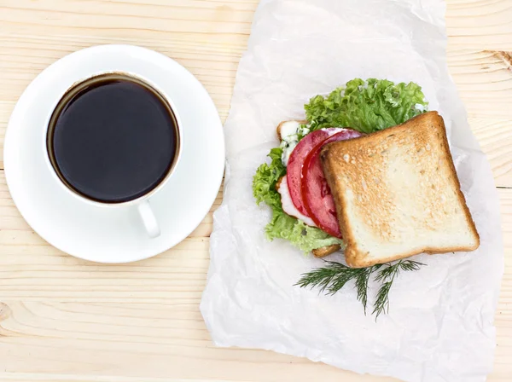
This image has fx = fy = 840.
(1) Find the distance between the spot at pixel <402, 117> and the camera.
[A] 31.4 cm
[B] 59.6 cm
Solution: [B] 59.6 cm
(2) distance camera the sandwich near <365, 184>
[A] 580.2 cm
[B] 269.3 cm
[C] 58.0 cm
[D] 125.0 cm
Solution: [C] 58.0 cm
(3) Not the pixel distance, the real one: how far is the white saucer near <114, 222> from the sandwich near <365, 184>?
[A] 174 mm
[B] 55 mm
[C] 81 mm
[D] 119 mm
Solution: [A] 174 mm
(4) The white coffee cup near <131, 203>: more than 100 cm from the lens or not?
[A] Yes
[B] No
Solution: [B] No
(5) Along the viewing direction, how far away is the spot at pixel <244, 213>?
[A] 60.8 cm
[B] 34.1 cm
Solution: [A] 60.8 cm
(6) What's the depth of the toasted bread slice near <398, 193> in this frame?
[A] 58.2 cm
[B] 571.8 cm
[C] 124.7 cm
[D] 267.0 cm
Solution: [A] 58.2 cm
